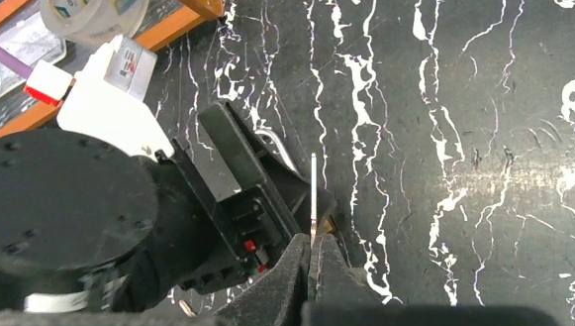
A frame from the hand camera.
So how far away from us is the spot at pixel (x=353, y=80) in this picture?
That's 35 centimeters.
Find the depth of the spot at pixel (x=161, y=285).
22 centimeters, roughly.
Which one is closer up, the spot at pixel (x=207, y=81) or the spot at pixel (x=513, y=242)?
The spot at pixel (x=513, y=242), it seems.
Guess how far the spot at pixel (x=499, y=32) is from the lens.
The camera is 30 centimeters from the spot at pixel (x=499, y=32).
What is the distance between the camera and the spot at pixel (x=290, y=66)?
Around 39 centimeters.
